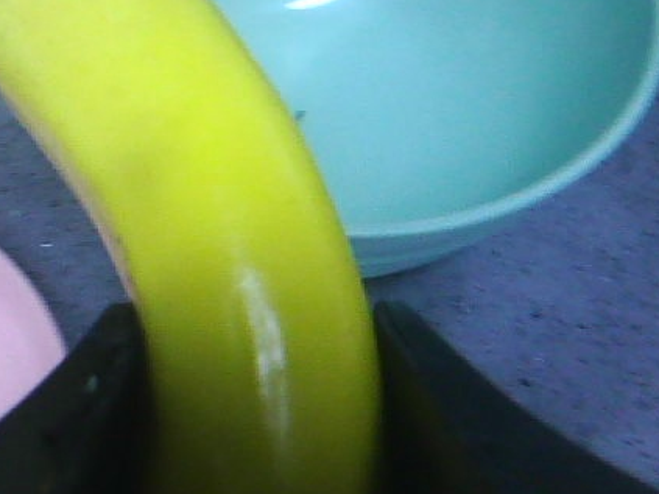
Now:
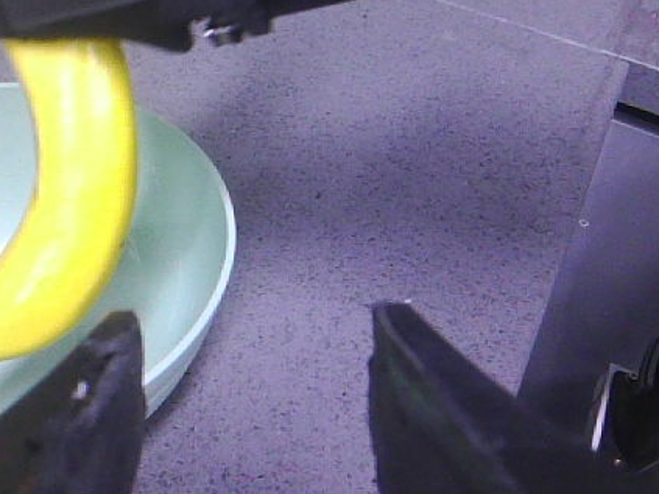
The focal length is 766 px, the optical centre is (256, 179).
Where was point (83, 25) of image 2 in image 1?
moved
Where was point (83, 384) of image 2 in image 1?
on the gripper
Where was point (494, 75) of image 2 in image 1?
out of view
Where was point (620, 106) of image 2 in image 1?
out of view
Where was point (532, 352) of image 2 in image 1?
out of view
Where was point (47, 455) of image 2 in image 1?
on the gripper
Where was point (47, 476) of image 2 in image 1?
on the gripper
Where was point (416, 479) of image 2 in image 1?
on the gripper
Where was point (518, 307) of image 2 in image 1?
out of view
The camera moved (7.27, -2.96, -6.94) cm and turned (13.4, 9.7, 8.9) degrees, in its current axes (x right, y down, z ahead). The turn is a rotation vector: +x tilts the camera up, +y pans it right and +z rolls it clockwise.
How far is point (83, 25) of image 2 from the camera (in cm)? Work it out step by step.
Same point in image 1: it moved, so can't triangulate
Depth by eye ≈ 22.9 cm
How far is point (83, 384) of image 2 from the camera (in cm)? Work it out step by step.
Same point in image 1: it moves with the camera, so can't triangulate
Depth by eye ≈ 8.7 cm
